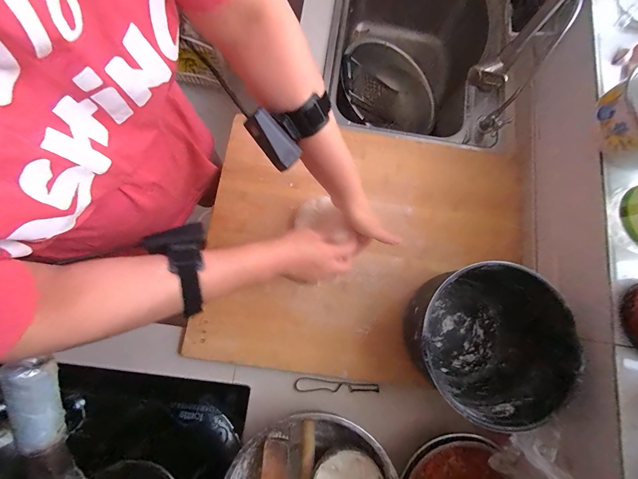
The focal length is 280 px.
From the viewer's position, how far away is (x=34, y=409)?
0.942ft

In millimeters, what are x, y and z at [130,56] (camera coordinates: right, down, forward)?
(-154, -149, 225)

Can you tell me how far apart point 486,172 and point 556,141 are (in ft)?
0.628

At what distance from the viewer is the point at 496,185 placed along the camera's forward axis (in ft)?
1.968

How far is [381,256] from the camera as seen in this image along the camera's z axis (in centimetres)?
55.6

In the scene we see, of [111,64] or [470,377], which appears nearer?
[111,64]

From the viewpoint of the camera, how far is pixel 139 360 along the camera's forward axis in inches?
19.93

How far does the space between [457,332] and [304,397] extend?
31.7cm

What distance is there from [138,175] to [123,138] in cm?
9.8

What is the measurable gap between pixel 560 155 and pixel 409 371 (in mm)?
586

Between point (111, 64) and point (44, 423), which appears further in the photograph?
point (44, 423)

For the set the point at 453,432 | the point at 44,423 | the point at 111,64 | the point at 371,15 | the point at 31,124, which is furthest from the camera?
the point at 371,15

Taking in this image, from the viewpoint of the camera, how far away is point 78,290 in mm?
250

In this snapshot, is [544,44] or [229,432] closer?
[229,432]

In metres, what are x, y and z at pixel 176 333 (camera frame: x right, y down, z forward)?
(-0.275, 0.180, 0.531)

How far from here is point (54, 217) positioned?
229mm

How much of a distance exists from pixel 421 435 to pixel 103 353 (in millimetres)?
586

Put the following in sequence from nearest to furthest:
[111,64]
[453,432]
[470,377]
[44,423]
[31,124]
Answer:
1. [31,124]
2. [111,64]
3. [44,423]
4. [453,432]
5. [470,377]

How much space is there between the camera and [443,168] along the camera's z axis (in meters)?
0.604

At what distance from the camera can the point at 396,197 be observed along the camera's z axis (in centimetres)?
58.9

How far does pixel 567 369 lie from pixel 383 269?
31.9cm

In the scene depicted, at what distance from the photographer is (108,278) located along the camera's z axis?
0.880 feet

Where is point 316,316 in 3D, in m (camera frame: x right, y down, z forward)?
(-0.004, 0.147, 0.527)
